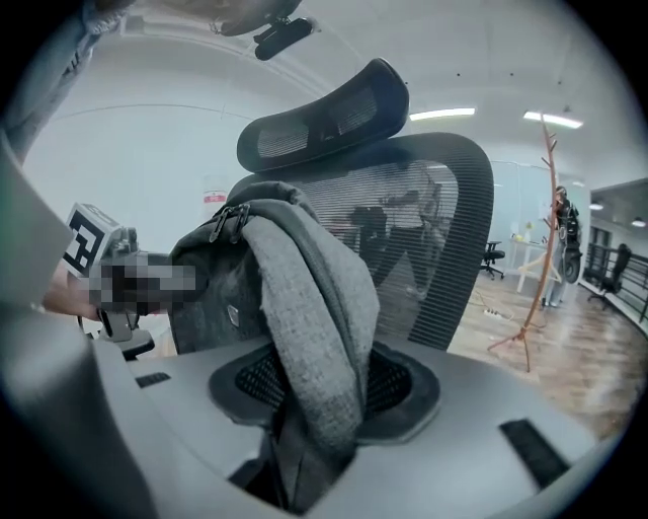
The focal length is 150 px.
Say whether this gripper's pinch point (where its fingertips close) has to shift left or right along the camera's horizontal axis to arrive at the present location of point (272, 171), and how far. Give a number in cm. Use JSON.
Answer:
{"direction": "left", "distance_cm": 10.2}

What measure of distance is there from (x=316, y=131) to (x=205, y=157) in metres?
1.60

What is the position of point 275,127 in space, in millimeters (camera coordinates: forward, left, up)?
(262, 104, 287)

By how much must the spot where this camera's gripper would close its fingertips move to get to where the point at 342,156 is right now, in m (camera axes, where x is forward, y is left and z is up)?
(0.107, -0.036, 0.215)

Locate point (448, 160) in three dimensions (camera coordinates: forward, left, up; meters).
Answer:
(0.130, -0.142, 0.115)

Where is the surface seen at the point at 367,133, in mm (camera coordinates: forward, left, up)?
(178, -61, 180)

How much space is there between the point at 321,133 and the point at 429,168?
0.19 metres

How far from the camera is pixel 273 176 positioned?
0.29 meters

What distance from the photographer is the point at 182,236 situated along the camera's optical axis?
1.10 meters

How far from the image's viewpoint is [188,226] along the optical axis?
1.13 meters

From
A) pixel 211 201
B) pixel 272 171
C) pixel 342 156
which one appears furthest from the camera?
pixel 211 201

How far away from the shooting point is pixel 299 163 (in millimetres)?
255

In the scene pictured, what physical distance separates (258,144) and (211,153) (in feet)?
4.92

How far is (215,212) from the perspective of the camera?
1.13 m

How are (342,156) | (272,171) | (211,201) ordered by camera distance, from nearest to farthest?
(342,156), (272,171), (211,201)

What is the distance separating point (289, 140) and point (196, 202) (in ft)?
4.77

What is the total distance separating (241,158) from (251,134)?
59 mm

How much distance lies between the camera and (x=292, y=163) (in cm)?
25.9

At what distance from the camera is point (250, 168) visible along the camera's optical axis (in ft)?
0.98

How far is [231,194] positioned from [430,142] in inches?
16.62

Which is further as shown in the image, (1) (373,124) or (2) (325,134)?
(2) (325,134)

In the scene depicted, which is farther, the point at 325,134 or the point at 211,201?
the point at 211,201

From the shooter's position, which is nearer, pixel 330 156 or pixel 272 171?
pixel 330 156

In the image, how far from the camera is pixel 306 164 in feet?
0.82

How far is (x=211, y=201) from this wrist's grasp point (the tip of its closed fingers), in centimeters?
146.5

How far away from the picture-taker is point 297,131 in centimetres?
24.7
